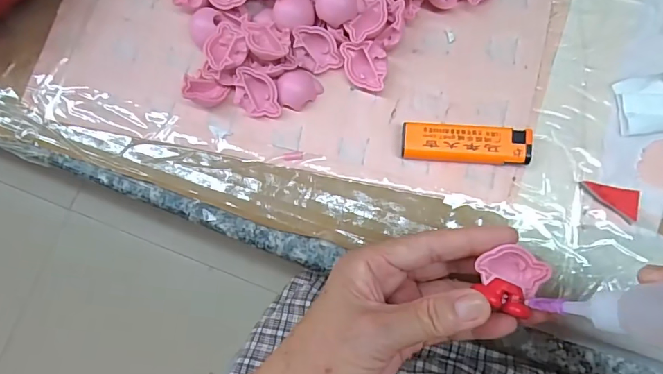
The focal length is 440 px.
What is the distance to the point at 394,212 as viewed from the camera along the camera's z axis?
0.944 ft

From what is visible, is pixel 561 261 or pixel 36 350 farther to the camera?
pixel 36 350

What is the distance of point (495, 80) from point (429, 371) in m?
0.217

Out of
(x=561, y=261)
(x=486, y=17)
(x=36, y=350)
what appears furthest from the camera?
(x=36, y=350)

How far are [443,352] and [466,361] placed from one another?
0.025m

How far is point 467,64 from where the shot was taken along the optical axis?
30.3 centimetres

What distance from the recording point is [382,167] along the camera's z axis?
293 mm

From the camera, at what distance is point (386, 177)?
0.956 ft

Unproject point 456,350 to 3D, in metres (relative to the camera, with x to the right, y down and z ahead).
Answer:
(0.106, 0.139, 0.376)

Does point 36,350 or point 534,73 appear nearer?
point 534,73

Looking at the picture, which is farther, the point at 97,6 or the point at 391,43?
the point at 97,6

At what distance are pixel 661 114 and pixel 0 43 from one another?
0.470 metres

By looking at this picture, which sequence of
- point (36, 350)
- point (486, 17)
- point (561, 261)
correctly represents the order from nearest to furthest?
point (561, 261)
point (486, 17)
point (36, 350)

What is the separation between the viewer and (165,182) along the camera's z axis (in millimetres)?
308

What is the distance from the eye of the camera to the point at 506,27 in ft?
1.003

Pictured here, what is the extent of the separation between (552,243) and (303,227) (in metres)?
0.158

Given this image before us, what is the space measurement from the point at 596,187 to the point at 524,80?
83 millimetres

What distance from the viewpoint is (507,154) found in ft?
0.909

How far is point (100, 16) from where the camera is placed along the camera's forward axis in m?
0.333

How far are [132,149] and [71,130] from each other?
0.049 metres

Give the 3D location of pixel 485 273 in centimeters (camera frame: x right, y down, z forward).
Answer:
(7.7, 4.3, 22.1)

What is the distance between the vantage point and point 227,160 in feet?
1.002

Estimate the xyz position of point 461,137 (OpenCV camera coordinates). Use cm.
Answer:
(8.3, -3.1, 28.1)
